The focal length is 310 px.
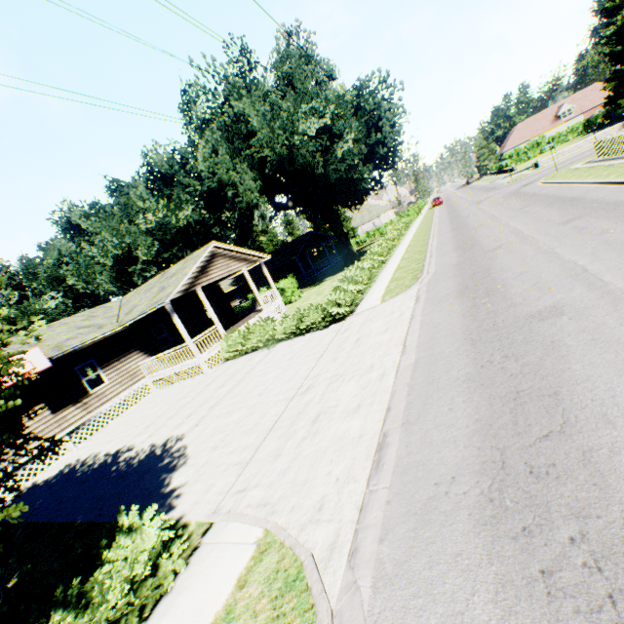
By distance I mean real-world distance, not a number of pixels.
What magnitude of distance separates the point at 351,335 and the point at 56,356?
13925 mm

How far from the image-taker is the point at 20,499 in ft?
40.0

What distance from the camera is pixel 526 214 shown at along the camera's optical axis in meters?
17.2

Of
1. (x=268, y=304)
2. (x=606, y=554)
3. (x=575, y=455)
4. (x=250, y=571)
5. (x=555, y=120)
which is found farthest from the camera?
(x=555, y=120)

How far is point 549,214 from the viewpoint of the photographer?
1516cm

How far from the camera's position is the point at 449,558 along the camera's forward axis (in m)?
3.39

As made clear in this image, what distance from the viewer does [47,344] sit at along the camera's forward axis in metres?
16.3

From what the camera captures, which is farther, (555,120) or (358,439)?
(555,120)

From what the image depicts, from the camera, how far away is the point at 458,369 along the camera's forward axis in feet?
21.6

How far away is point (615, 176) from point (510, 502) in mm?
19503

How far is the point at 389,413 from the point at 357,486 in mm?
1732

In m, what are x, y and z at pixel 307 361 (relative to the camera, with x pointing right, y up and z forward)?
(-0.16, -1.83, 11.62)

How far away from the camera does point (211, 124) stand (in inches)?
1096

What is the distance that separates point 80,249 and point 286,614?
81175 millimetres

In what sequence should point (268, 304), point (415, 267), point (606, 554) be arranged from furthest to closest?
point (268, 304)
point (415, 267)
point (606, 554)

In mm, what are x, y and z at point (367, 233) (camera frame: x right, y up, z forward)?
(9457, 13474, 53562)

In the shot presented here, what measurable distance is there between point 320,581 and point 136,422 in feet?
46.2

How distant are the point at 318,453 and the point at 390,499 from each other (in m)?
1.94

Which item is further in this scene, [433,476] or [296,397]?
[296,397]

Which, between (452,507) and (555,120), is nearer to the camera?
(452,507)

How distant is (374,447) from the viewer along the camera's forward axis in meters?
5.56

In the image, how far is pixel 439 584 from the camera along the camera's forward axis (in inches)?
126

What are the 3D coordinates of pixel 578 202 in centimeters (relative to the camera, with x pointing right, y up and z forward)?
(1255, 516, 1468)
